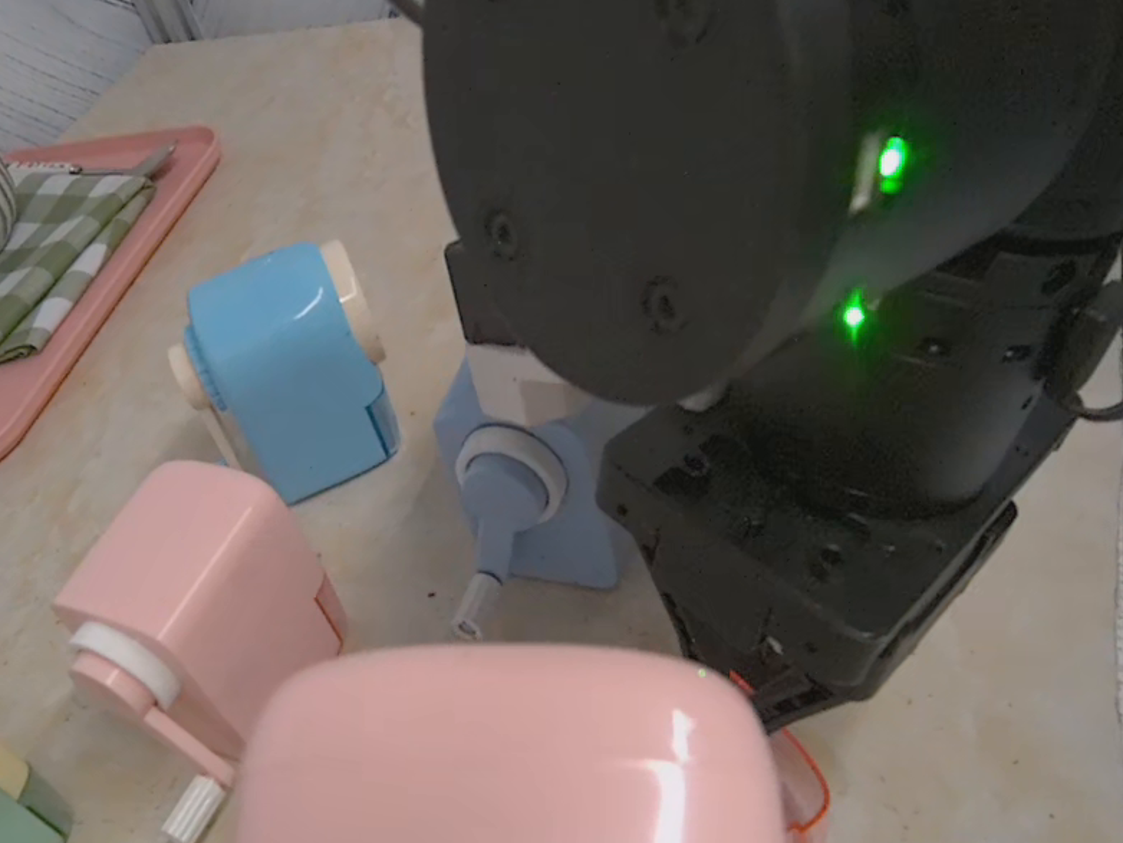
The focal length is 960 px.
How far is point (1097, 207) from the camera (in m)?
0.146
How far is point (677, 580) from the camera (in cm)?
19.7
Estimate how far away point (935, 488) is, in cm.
18.2
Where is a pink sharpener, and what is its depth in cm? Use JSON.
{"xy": [200, 605], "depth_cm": 28.1}
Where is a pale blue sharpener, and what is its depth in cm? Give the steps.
Position in the image: (276, 359)
Endpoints: (202, 413), (378, 335)
Size in pixels = √((378 - 202)² + (413 - 335)²) = 193 px
Actual size ≈ 7.5 cm
Distance from the camera = focal length · actual size / size in pixels = 960 · 7.5 / 193 = 37.3 cm
